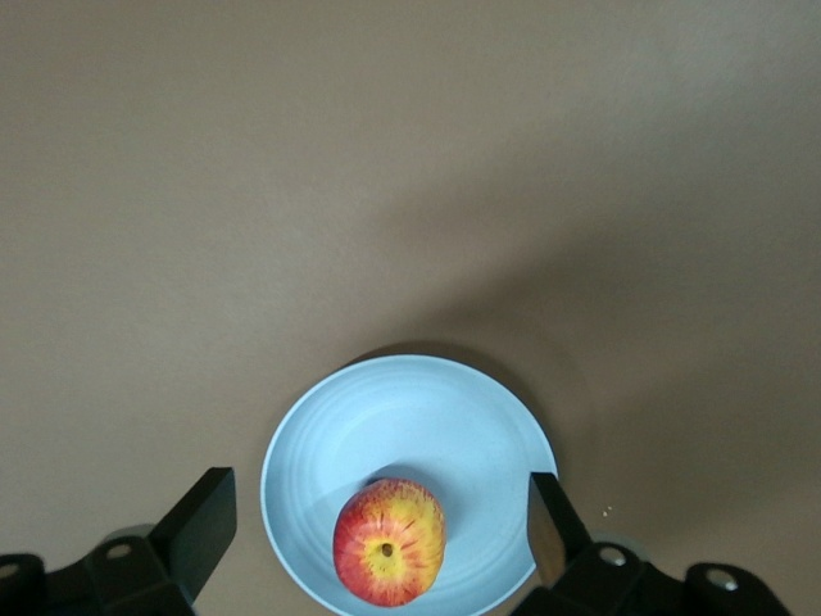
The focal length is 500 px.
Taken left-right from the claw, the blue plate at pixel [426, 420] is located 18 mm right.
Along the camera's viewing axis, the apple is 299 mm out.
For the fingertips to be even with the blue plate, the arm must advance 179 mm.
